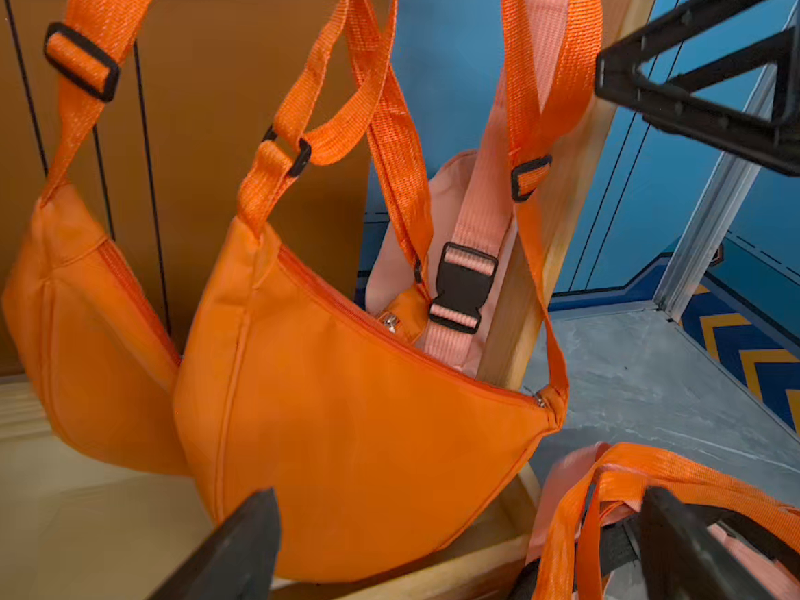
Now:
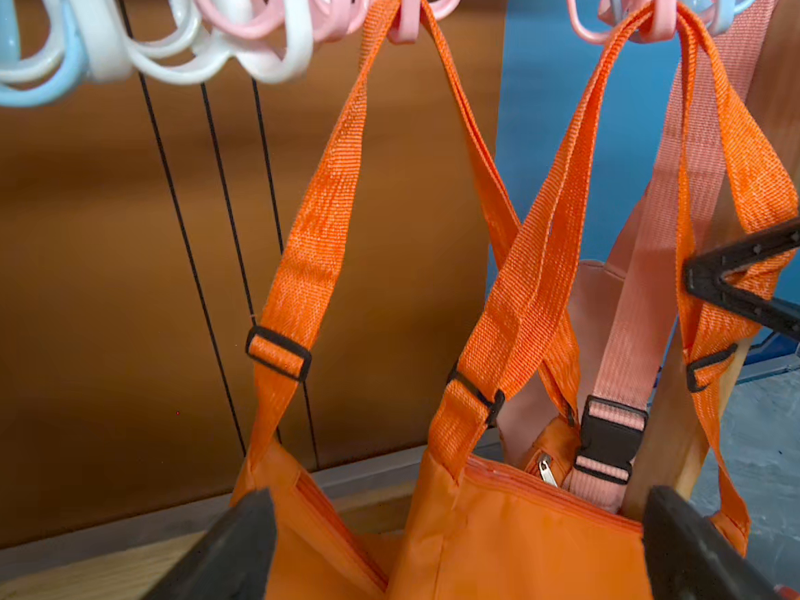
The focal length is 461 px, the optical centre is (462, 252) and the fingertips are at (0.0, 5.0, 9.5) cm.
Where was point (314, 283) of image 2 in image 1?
out of view
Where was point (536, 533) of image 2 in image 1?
[366, 367]
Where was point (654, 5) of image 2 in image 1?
out of view
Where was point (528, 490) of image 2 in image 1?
[362, 325]
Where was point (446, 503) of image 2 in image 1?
[246, 263]
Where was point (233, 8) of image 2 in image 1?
out of view
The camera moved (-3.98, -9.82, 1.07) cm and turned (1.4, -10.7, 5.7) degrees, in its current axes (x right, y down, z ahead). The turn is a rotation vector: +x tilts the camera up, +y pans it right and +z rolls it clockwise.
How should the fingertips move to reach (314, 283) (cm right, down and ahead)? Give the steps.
In image 1: out of view, so can't triangulate
Depth by eye ≈ 20.1 cm
Right of the camera = (x - centre x) × depth / focal length = (314 - 462) × 20.1 / 461 = -6.5 cm
Down from the camera = (y - centre y) × depth / focal length = (283 - 252) × 20.1 / 461 = 1.4 cm
From the fingertips = (right, down, depth) - fingertips = (-6.5, 1.4, 20.1) - (0.0, 5.0, 9.5) = (-6.5, -3.6, 10.6) cm
Between the fingers? no
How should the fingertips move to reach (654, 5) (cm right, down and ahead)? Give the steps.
In image 1: out of view, so can't triangulate
Depth by eye ≈ 16.6 cm
Right of the camera ≈ 6.9 cm
Down from the camera ≈ -8.3 cm
From the fingertips = (right, down, depth) - fingertips = (6.9, -8.3, 16.6) - (0.0, 5.0, 9.5) = (6.9, -13.3, 7.1) cm
Between the fingers? no
